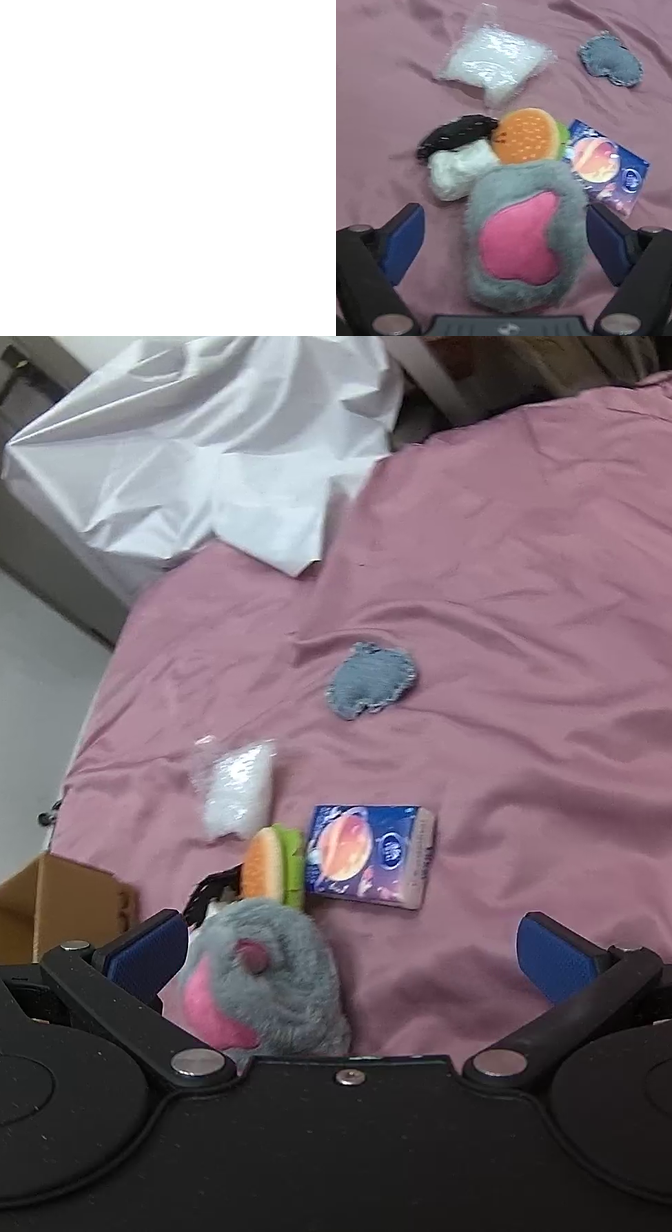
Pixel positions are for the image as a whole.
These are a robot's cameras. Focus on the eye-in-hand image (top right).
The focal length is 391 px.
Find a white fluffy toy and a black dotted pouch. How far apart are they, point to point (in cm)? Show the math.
White fluffy toy: pixel (459, 169), depth ≈ 23.0 cm
Black dotted pouch: pixel (454, 132), depth ≈ 24.3 cm
Offset in the image plane ≈ 2.2 cm
Depth offset = 24.3 - 23.0 = 1.3 cm
Straight-line distance = √(offset in the image plane² + depth offset²) = √(2.2² + 1.3²) = 2.6 cm
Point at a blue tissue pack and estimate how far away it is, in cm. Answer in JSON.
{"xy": [608, 169], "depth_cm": 26.8}
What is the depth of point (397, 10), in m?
0.334
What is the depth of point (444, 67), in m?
0.307
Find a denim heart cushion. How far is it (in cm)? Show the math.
Location: (610, 62)
Edge pixels: (588, 40), (632, 87)
Span in pixels = √((632 - 588)² + (87 - 40)²) = 64 px
Actual span ≈ 5.9 cm
Depth = focal length × actual span / span in pixels = 391 × 5.9 / 64 = 36.0 cm
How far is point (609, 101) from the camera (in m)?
0.324
